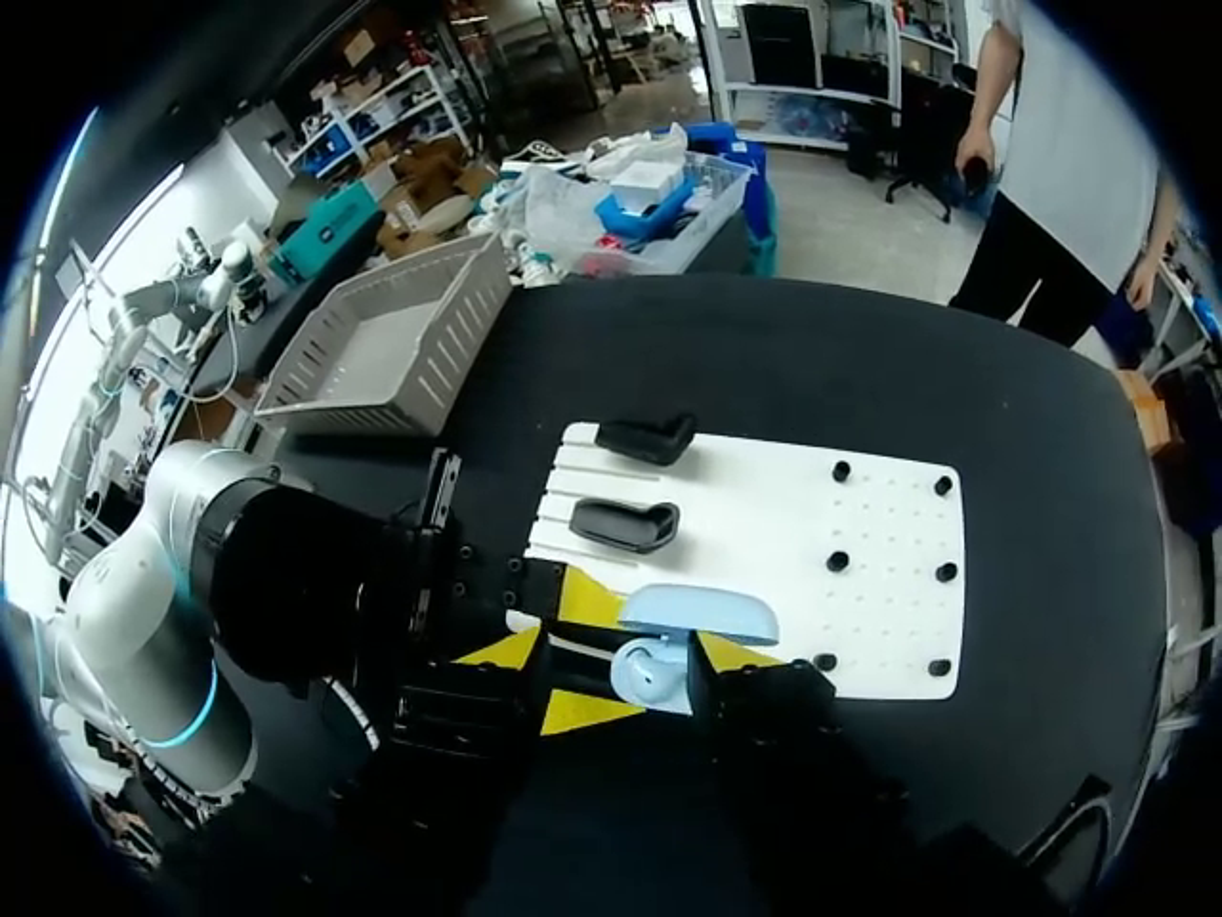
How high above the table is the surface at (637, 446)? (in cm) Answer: Relative to the table, the height of the surface at (637, 446) is 3.2 cm.
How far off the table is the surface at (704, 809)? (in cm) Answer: Measured up from the table, the surface at (704, 809) is at 0.0 cm.
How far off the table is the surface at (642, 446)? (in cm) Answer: Relative to the table, the height of the surface at (642, 446) is 3.3 cm.
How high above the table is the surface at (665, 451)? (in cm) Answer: Relative to the table, the height of the surface at (665, 451) is 3.1 cm.
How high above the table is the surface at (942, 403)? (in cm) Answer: Measured up from the table, the surface at (942, 403) is at 0.0 cm.
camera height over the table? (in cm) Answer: The lens's height over the table is 25.0 cm.
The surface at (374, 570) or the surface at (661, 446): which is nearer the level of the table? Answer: Of the surface at (374, 570) and the surface at (661, 446), the surface at (661, 446) is lower.
